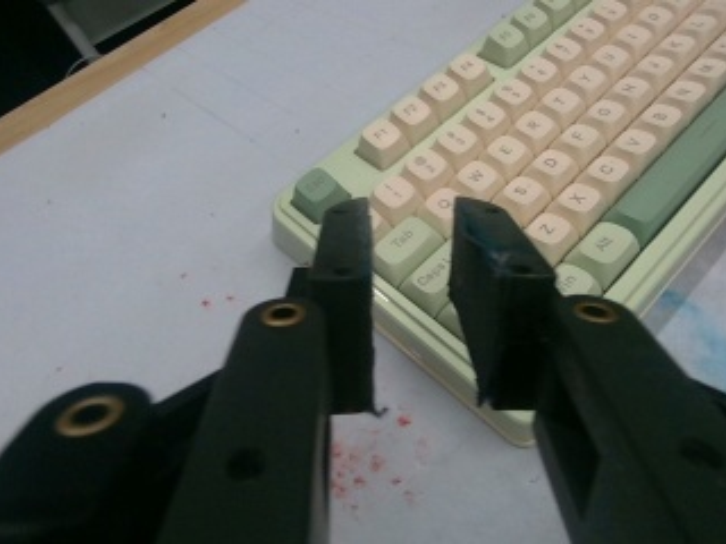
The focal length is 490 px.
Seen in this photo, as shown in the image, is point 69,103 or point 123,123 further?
point 69,103

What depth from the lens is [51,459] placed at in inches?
2.19

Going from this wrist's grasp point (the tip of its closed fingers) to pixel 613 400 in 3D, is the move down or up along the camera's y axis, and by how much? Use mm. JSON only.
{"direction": "down", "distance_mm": 20}

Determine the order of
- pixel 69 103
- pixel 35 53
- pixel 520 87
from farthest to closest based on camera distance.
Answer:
pixel 35 53, pixel 69 103, pixel 520 87

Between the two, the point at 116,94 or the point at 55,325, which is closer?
the point at 55,325

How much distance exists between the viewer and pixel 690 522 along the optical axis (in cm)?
4.4

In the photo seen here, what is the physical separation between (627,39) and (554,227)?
11.9 cm

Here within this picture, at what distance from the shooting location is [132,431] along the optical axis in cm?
5.9

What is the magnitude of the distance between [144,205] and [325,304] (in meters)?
0.24

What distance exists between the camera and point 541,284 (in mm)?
81

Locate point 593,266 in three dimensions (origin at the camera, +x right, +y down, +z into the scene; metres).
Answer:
(0.080, -0.002, 0.167)

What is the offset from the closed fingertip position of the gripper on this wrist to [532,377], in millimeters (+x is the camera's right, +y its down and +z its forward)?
(20, 23, -20)

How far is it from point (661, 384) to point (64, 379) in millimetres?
239

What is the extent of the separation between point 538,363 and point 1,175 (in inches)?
14.72

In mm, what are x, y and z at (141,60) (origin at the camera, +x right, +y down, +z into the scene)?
(-184, -177, 418)

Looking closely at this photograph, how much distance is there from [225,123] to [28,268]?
0.14m

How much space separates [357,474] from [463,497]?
0.122 ft

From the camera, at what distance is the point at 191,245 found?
256 millimetres

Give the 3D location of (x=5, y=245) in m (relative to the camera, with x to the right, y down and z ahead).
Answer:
(-0.204, -0.015, 0.289)

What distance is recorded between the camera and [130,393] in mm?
65

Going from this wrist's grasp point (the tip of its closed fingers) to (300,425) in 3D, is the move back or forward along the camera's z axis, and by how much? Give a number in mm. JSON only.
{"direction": "back", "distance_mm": 50}

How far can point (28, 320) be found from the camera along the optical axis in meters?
0.25

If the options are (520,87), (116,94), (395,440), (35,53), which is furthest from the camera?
(35,53)

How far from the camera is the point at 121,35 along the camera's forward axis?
1485 millimetres

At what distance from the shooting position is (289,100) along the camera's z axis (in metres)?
0.31

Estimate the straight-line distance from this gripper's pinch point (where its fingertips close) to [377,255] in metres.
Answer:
0.08

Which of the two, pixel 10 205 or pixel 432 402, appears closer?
pixel 432 402
